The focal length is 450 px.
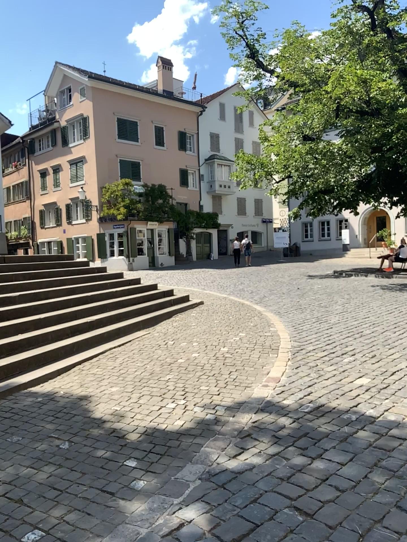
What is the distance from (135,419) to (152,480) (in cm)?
102

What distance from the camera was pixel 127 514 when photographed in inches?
101

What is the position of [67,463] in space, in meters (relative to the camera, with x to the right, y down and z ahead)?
(-0.94, 1.34, 3.12)

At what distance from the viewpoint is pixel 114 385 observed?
15.4 feet

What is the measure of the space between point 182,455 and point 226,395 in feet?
4.01

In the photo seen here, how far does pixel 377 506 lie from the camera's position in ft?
8.27

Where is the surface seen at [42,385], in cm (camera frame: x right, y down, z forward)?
(-167, 120, 468)

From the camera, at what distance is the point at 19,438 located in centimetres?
351

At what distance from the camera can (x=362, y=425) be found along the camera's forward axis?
3551 mm

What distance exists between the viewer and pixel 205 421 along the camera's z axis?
3807mm

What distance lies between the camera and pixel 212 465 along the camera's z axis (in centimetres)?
306

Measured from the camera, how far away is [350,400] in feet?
13.6

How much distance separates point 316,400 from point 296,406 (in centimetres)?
24

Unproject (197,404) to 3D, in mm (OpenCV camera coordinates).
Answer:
(-66, 1248, 4188)

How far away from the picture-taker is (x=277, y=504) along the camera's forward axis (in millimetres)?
2578
